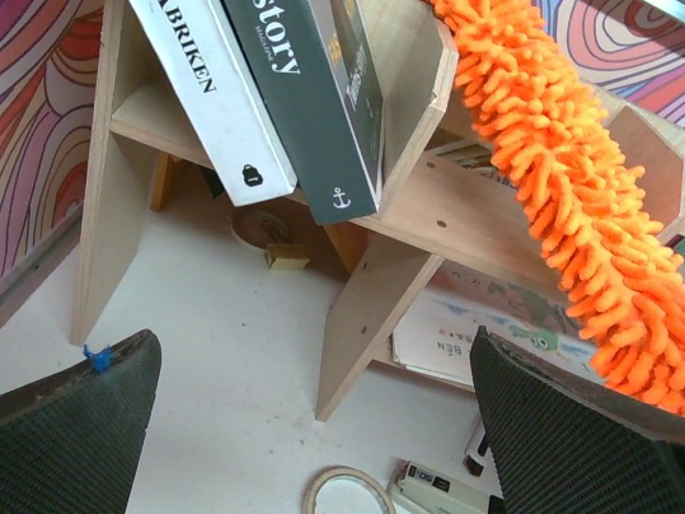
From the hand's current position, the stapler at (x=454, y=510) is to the right.
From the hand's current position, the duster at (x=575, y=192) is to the right.
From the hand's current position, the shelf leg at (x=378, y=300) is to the right.
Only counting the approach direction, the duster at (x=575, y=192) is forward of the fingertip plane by 0.15 m.
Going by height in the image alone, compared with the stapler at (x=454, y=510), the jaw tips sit higher.
